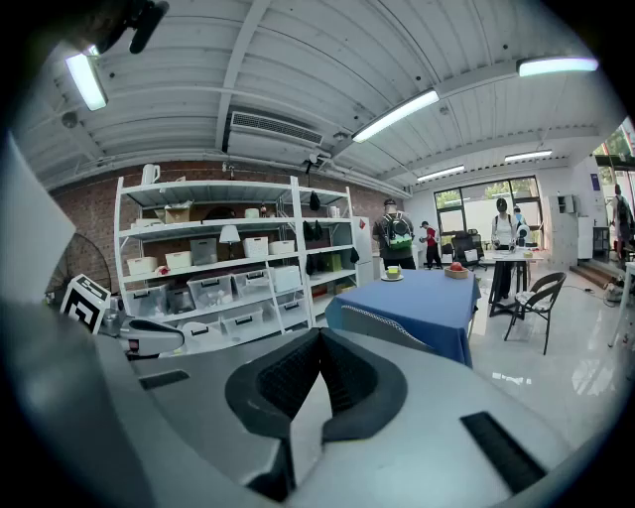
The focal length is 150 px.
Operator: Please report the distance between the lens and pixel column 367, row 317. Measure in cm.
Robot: 51.6 centimeters.
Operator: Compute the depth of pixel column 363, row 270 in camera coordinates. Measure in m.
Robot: 2.676 meters.
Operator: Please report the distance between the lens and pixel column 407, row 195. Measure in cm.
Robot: 455.8 centimeters.
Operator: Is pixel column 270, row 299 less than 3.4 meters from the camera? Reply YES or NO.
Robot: YES.
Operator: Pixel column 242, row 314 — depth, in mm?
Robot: 1512 millimeters.
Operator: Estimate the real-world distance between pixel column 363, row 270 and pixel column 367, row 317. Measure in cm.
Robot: 224.9 centimeters.
